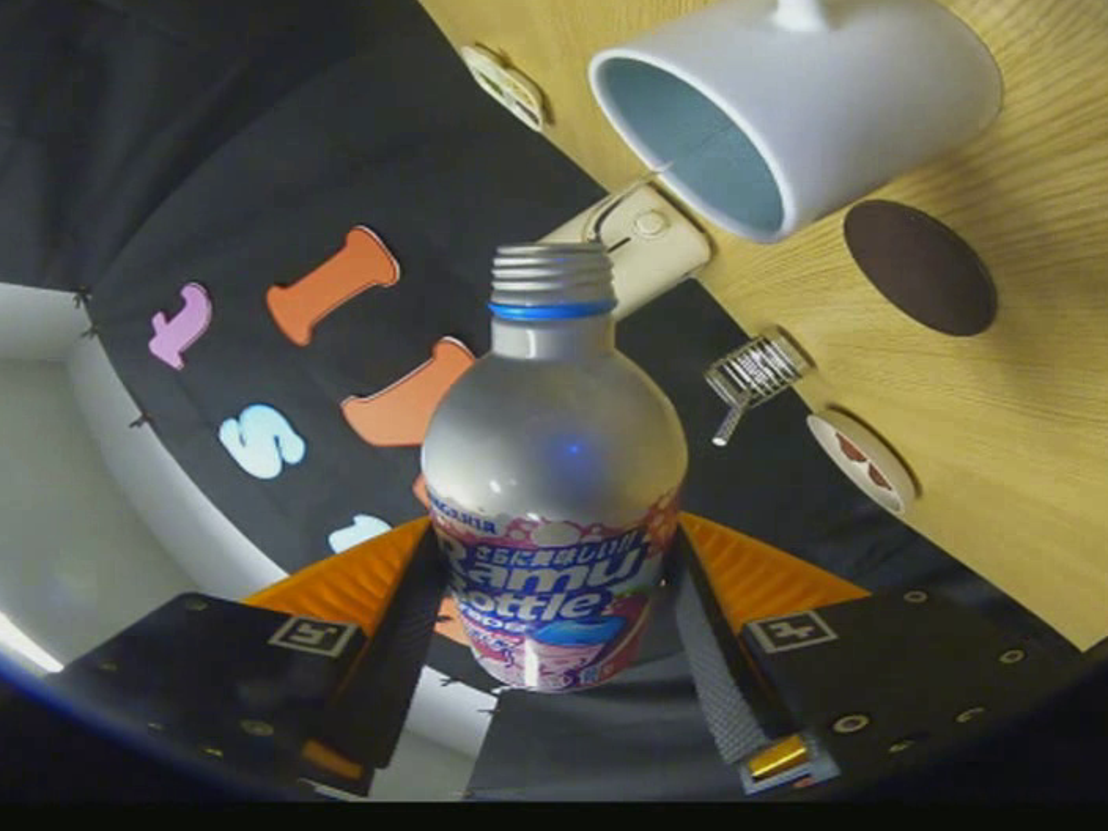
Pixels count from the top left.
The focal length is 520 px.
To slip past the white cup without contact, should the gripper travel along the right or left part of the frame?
left
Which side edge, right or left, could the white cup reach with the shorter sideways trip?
right
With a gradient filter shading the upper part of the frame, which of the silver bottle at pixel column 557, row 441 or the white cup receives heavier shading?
the white cup
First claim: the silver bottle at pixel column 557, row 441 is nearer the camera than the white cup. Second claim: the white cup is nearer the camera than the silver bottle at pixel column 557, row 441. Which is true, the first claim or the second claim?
the second claim
